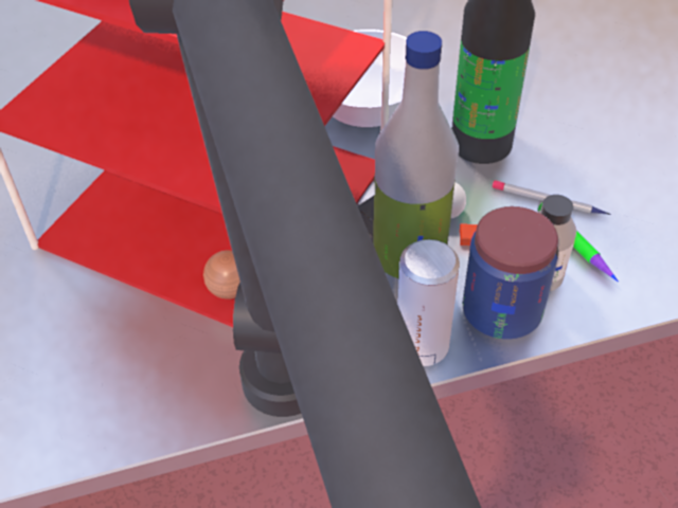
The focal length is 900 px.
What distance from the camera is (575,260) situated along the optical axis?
976 millimetres

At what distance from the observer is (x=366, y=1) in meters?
1.306

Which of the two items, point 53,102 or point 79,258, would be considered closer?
point 53,102

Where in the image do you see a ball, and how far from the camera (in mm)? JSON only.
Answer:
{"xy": [221, 275], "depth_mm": 904}

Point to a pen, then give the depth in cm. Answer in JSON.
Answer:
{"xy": [541, 195], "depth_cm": 103.0}

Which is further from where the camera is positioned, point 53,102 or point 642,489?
point 642,489

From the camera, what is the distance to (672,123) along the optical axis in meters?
1.121

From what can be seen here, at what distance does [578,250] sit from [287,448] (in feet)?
2.649

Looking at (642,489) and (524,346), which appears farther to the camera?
(642,489)

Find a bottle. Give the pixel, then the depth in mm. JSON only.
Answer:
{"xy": [414, 162], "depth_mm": 794}

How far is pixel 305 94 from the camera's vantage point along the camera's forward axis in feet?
1.300

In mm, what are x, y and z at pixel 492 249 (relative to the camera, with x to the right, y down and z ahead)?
(141, -4, 834)

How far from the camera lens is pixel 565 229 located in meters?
0.888

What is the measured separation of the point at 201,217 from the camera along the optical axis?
1018 mm

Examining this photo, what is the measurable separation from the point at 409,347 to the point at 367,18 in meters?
1.018

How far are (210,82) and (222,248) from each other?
59.4 cm

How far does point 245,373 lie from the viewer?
84.5cm

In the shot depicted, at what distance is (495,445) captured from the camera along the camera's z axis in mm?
1610

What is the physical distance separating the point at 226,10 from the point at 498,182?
674mm

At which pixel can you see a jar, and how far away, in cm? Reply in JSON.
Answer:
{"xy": [510, 272], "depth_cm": 83.1}

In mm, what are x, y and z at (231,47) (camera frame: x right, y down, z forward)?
(-48, -92, 400)
